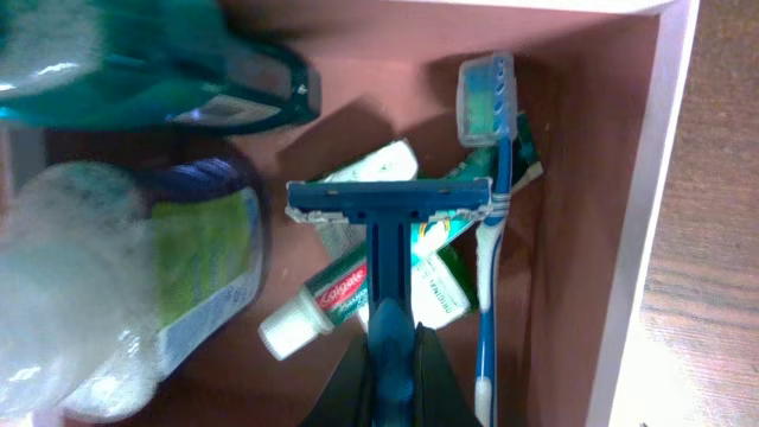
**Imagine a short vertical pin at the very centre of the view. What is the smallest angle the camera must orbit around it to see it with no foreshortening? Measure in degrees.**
80

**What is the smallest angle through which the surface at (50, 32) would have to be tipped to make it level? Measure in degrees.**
15

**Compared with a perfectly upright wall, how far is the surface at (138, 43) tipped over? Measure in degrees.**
37

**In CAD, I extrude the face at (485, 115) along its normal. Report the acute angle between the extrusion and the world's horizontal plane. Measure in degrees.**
69

